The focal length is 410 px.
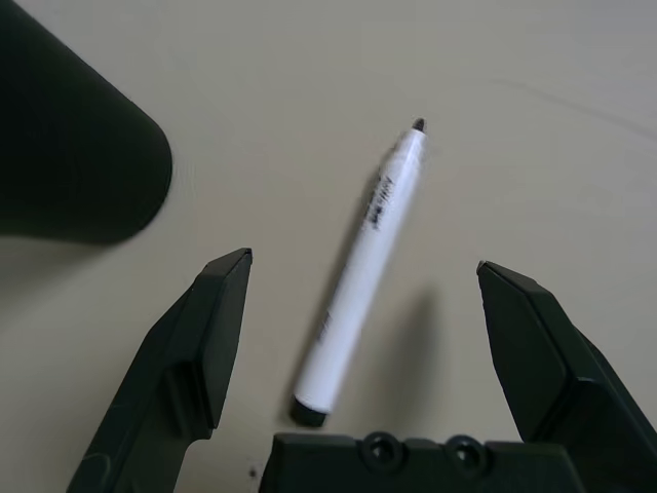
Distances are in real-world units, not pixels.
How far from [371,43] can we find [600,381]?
0.548ft

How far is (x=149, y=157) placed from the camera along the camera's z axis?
0.572 ft

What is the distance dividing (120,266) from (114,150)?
0.07 metres

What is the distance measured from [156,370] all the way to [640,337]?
0.17 m

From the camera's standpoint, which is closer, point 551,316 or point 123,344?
point 551,316

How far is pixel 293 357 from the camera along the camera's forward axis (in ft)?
0.57

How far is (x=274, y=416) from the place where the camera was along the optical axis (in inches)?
6.83

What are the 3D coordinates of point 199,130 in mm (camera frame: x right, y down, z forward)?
(-62, -57, 196)

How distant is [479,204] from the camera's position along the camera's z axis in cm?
17.1

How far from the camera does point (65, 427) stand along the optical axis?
0.19 m

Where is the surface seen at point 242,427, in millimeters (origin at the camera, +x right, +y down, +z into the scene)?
(-37, 78, 176)

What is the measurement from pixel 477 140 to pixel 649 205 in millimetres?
71

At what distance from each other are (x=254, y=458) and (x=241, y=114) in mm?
156

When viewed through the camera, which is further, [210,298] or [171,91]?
[171,91]

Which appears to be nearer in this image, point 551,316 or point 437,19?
point 551,316

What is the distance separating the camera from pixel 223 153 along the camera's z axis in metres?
0.19

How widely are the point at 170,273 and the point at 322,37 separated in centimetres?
13.3

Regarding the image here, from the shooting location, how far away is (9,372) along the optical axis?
198 mm

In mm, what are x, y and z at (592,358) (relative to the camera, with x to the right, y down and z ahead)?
(53, 22, 80)

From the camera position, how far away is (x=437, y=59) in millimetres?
181

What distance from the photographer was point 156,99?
20.2cm
